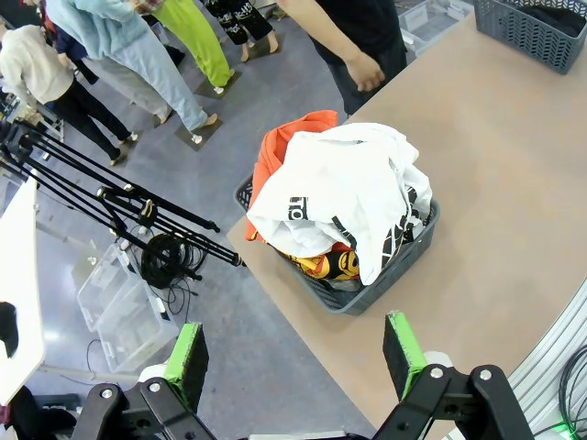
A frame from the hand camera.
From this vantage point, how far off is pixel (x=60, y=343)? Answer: 2.12 m
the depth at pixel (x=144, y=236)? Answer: 2.06 m
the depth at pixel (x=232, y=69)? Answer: 2.46 m
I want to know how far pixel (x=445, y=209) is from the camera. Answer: 0.56 m
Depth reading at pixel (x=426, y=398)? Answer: 0.08 m
